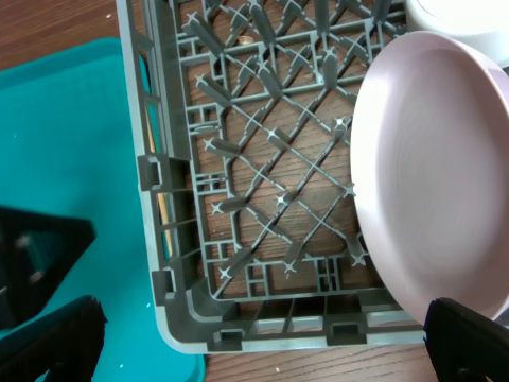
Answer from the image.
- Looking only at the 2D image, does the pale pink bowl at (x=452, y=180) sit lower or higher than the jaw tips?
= Higher.
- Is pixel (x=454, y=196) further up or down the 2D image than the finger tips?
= Up.
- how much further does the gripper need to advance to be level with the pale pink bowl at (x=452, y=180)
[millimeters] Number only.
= 127
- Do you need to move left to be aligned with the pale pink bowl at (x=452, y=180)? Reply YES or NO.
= NO.
